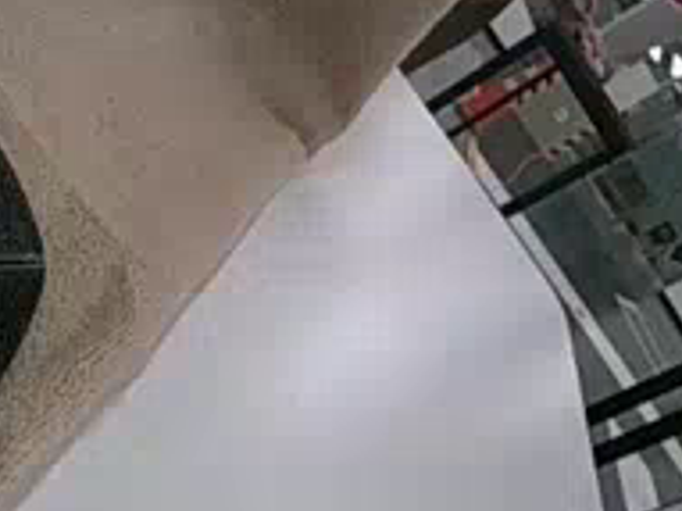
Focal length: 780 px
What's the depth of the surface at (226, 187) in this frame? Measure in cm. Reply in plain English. 31.0cm.
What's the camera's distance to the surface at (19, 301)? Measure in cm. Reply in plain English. It's roughly 18.0cm from the lens.
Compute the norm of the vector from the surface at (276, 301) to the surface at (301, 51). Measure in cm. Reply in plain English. It's about 14.4cm.
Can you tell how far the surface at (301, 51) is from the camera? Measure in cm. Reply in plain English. The camera is 39.2cm from the surface at (301, 51).
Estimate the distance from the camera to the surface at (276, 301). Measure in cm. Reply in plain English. About 31.4cm from the camera.
